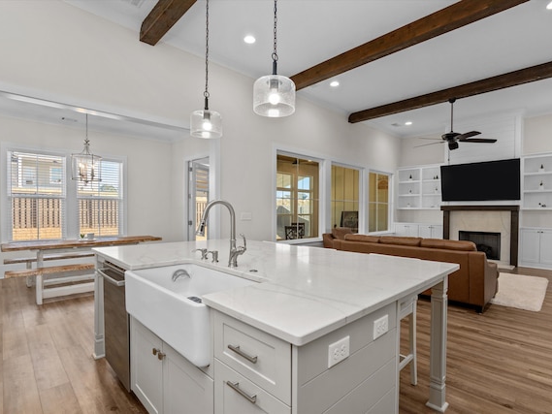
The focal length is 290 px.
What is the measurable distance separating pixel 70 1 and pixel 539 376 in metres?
5.25

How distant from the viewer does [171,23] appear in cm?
305

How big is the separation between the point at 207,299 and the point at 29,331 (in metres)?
3.22

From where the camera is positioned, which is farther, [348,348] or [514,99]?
[514,99]

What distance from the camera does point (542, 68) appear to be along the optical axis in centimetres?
414

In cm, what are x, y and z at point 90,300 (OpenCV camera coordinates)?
(-269, 135, 433)

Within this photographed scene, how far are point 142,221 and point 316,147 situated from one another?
4.44m

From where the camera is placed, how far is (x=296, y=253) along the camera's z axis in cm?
233

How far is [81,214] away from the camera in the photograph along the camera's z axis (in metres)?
6.36

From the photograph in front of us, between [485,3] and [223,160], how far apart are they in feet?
10.9

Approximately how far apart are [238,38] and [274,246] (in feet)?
8.66

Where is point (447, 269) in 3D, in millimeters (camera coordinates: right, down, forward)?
(1045, 377, 1761)

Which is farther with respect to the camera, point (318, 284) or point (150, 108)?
point (150, 108)

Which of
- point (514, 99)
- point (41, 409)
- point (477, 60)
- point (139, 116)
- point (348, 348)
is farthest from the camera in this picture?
point (514, 99)

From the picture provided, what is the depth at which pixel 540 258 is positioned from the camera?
6.04 meters

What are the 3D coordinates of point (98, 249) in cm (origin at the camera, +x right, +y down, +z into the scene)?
(-144, 35, 243)

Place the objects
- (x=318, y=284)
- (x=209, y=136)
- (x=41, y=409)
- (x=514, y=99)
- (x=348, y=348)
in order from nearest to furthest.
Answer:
(x=348, y=348) < (x=318, y=284) < (x=41, y=409) < (x=209, y=136) < (x=514, y=99)

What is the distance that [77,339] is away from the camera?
9.63 ft

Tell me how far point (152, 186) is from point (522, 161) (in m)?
8.32

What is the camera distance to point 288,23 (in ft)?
10.8

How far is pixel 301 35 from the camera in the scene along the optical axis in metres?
3.54

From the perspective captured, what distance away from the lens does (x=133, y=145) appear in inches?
273

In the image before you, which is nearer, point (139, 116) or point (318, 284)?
point (318, 284)
